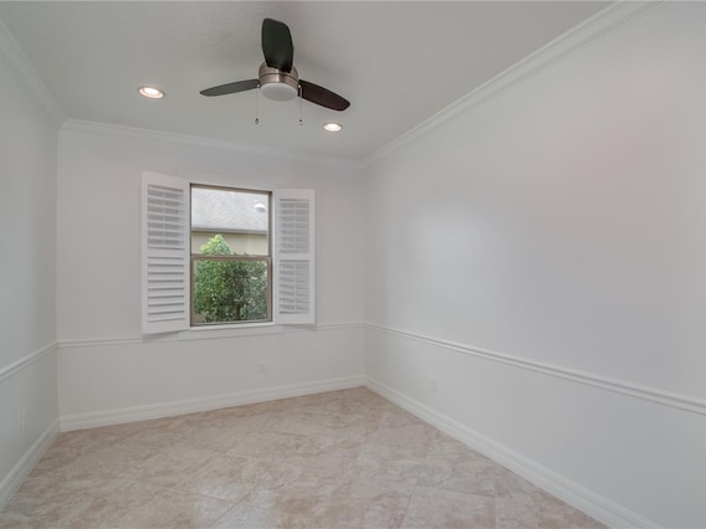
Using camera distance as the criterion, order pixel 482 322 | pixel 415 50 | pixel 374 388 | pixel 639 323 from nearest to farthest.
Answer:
pixel 639 323, pixel 415 50, pixel 482 322, pixel 374 388

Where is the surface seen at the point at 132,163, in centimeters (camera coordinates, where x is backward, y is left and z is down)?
(-359, 208, -96)

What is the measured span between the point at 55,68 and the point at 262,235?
218 centimetres

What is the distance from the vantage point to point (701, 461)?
1605 mm

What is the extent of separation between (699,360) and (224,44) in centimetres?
296

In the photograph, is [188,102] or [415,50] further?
[188,102]

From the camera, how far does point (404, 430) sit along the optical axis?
10.6 feet

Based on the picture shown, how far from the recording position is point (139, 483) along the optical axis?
8.14 ft

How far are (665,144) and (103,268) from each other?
13.7 feet

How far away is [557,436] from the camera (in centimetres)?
223

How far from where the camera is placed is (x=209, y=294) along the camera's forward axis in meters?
3.99

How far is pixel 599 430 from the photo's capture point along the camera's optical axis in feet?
6.58

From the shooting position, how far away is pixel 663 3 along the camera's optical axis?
5.65 feet

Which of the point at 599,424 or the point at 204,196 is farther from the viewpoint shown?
the point at 204,196

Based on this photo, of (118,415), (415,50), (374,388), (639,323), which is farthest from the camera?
(374,388)

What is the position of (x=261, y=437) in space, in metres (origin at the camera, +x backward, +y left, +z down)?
(-3.14, 0.76, 1.45)

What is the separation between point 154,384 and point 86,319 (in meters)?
0.84

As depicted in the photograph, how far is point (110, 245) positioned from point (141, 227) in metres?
0.30

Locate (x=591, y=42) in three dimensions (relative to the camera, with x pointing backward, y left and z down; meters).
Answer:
(-2.03, -1.33, -1.24)

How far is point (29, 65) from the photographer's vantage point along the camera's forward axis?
2460 mm

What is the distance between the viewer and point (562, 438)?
2.20m

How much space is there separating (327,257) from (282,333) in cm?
100

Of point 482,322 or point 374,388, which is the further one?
point 374,388
